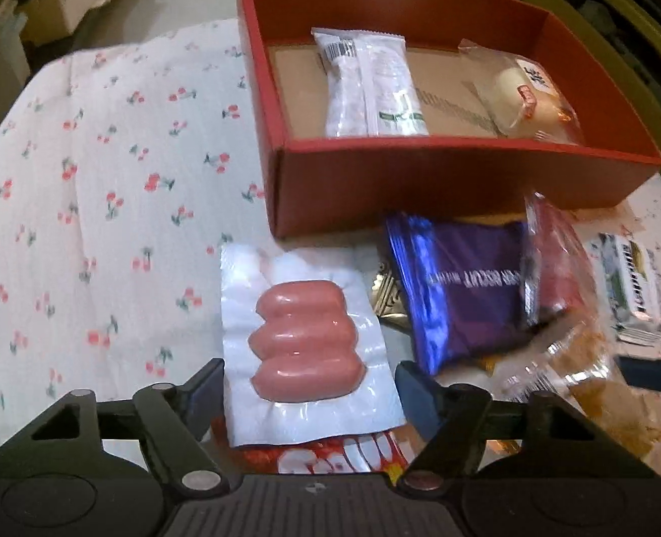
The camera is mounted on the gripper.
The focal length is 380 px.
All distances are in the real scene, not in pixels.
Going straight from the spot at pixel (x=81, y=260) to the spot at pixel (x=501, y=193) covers 22.8 centimeters.
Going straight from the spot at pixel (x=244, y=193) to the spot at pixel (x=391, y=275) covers 8.9 centimeters.
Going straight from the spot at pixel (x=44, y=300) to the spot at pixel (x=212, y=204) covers 10.5 centimeters.
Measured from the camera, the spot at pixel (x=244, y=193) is 19.7 centimeters away.
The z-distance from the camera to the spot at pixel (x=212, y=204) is 19.2 centimeters.
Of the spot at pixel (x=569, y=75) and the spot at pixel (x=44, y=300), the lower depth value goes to the spot at pixel (x=44, y=300).
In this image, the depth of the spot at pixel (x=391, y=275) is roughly 18.1 centimeters.
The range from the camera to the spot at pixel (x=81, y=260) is 16.6 centimeters.
